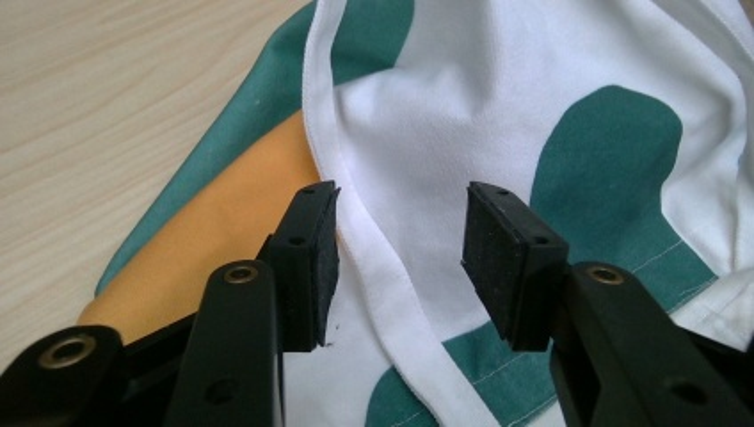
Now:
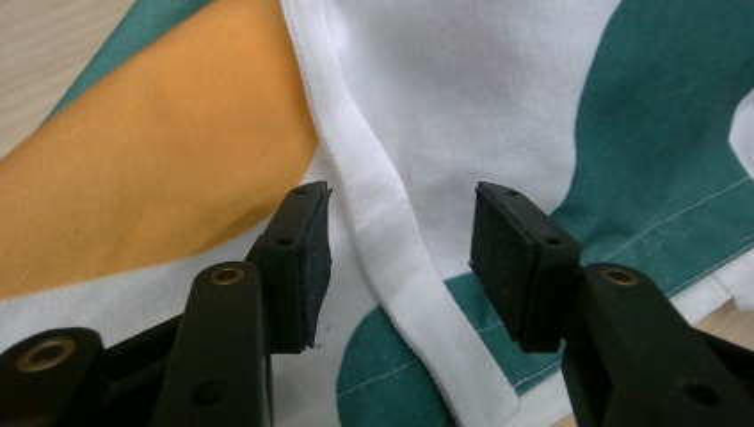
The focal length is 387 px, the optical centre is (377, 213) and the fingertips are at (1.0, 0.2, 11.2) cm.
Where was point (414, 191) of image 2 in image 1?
[414, 273]
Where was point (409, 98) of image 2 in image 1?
[405, 203]
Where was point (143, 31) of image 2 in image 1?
[206, 165]
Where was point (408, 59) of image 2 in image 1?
[402, 176]
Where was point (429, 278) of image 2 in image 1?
[429, 341]
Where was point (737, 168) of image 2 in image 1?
[671, 233]
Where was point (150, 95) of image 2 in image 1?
[219, 219]
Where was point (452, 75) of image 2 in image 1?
[436, 189]
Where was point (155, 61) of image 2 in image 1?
[221, 192]
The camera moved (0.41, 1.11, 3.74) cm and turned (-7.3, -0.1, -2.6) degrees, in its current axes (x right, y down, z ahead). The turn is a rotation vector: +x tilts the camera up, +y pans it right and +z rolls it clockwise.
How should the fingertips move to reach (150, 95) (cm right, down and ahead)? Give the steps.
Same point in image 1: (219, 219)
Lens distortion: small
Without the rotation = (219, 219) rotated by (7.3, 0.1, 2.6) degrees = (220, 162)
Disparity in x = 220 - 150 = 70 px
Pixels from centre = 220 - 377 = -157 px
Depth = (focal length * move right - pixels from centre * move ahead) / disparity = (387 * 0.41 - (-157) * 3.74) / 70 = (158.67 - (-587.18)) / 70 = 745.85 / 70 = 10.7 cm
Right of the camera = (x - centre x) * depth / focal length = (150 - 377) * 10.7 / 387 = -6.3 cm
Down from the camera = (y - centre y) * depth / focal length = (95 - 213) * 10.7 / 387 = -3.3 cm
From the fingertips = (right, down, depth) - fingertips = (-6.3, -3.3, 10.7) - (1.0, 0.2, 11.2) = (-7.3, -3.5, -0.5) cm
Is that point where the fingertips would close? no
